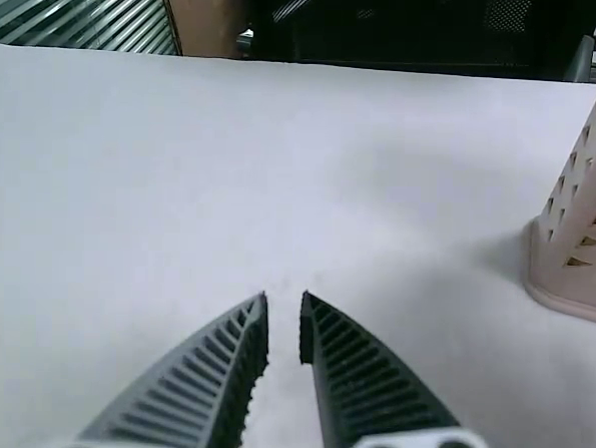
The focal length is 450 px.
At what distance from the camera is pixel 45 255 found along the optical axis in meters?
0.30

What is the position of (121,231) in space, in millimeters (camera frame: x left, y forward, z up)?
(124, 318, -5)

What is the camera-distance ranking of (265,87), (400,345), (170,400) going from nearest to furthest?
(170,400) → (400,345) → (265,87)

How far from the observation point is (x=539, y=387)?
235mm

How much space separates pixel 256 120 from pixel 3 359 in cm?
26.5

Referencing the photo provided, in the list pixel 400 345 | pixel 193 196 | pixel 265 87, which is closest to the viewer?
pixel 400 345

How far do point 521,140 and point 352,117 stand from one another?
143mm

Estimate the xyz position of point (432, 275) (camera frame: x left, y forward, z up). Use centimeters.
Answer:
(-8.4, 28.7, -3.2)

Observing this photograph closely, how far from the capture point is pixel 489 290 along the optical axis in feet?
0.91

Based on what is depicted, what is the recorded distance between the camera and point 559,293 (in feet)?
0.86

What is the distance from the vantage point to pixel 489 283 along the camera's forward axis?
28.1cm

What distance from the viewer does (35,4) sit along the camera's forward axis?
78.2 centimetres

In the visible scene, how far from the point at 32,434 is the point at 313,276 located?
17.0 cm

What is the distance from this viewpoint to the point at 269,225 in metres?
0.32

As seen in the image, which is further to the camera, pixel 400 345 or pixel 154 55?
pixel 154 55

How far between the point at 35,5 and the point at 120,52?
41.4cm

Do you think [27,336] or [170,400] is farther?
[27,336]

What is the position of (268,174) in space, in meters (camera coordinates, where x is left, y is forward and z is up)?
(0.023, 0.357, 0.039)

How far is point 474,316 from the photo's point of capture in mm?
265

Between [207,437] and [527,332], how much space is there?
0.23 meters

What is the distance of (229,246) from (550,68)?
0.66 m

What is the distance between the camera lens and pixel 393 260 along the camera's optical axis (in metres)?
0.30

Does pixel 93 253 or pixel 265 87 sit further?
pixel 265 87
